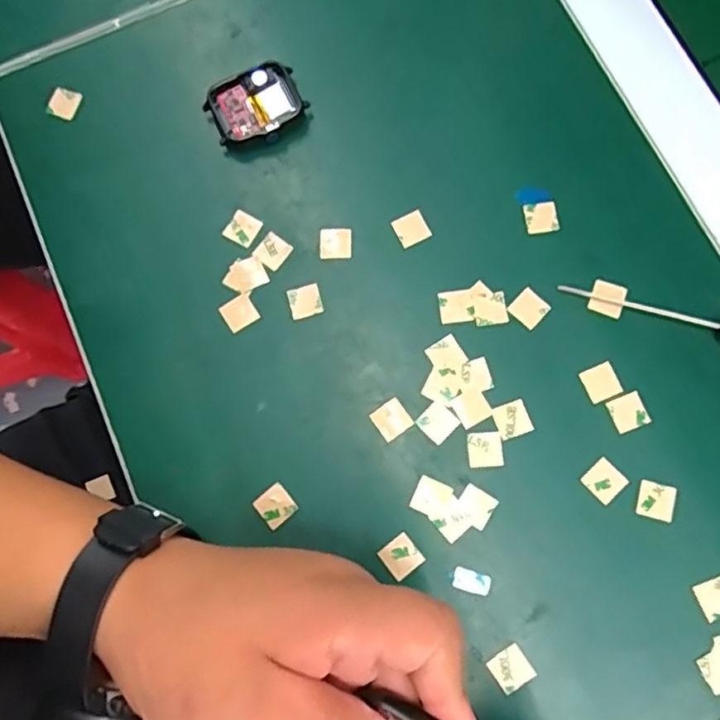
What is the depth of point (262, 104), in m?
0.33
